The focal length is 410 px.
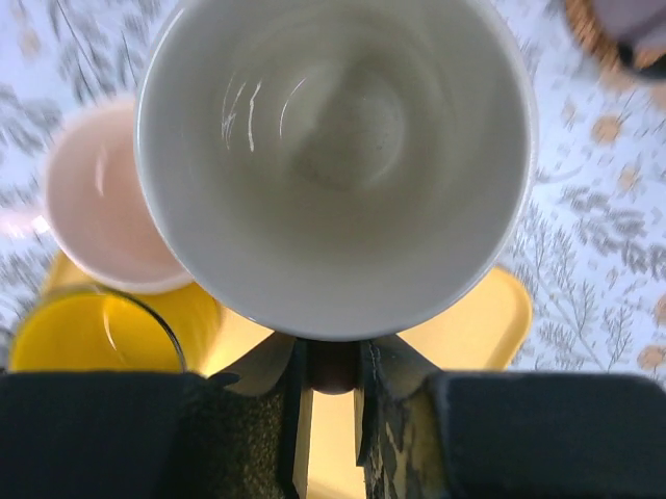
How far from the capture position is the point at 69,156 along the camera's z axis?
185 mm

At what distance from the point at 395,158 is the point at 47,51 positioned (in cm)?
26.1

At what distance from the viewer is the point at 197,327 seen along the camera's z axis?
224mm

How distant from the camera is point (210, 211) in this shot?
9.0 cm

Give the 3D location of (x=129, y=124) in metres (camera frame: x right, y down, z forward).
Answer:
(-0.099, -0.062, 0.193)

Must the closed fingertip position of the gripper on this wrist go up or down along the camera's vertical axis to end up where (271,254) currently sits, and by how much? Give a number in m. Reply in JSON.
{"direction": "up", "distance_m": 0.019}

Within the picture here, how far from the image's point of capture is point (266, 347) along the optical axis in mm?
95

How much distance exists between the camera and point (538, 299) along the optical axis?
0.292 meters

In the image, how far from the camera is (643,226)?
0.285 meters

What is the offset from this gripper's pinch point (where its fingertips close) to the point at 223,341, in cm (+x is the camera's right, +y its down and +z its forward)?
(-7.9, 4.2, 13.5)

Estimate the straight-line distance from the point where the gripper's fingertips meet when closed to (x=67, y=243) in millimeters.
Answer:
130

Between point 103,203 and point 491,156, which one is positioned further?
point 103,203

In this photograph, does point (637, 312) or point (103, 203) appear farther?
point (637, 312)

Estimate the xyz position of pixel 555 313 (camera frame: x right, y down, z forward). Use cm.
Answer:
(15.9, 4.3, 29.4)

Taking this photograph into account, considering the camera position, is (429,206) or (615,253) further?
(615,253)

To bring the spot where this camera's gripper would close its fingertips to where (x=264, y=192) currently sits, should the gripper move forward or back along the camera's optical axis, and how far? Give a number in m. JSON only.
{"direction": "back", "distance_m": 0.034}

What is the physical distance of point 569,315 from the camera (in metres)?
0.294

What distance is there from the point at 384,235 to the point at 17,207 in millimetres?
280

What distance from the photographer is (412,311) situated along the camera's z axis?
8.8 cm

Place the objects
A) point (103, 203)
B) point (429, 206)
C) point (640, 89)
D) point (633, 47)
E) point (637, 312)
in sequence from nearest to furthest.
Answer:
1. point (429, 206)
2. point (103, 203)
3. point (633, 47)
4. point (640, 89)
5. point (637, 312)

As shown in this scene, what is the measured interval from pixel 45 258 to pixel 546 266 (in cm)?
34.9

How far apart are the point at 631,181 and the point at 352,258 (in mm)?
273

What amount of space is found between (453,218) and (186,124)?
0.064m

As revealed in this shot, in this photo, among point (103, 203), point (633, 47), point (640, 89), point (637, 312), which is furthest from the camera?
point (637, 312)

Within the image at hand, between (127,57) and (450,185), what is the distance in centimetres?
24.8

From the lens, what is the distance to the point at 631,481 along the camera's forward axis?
0.093 ft

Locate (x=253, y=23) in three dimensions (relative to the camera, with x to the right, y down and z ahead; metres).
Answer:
(-0.019, -0.052, 0.090)
